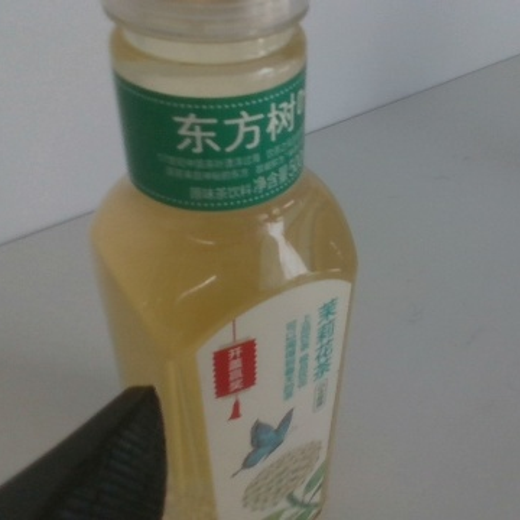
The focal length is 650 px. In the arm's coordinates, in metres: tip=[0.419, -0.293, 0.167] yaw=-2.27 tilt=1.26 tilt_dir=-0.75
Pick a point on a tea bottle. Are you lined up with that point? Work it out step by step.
Tea bottle: at (224, 275)
Going straight down, the gripper lands: below the image
Error right in the image ≈ -0.029 m
Error up in the image ≈ 0.034 m
Image right, in the arm's axes = (cos(yaw), sin(yaw)) = (cos(-2.27), sin(-2.27)) = (-0.644, -0.765)
Image up, in the arm's axes = (-sin(yaw), cos(yaw)) = (0.765, -0.644)
Move = error right × image right + error up × image up = -0.029 × (-0.644, -0.765) + 0.034 × (0.765, -0.644) = (0.045, 0.000) m
Target = tip + move = (0.419, -0.293) + (0.045, 0.000) = (0.464, -0.293) m
Length of the move = √(0.045² + 0.000²) = 0.045 m
Lined up (within 0.02 m)? 0.045 ≥ 0.02, so no
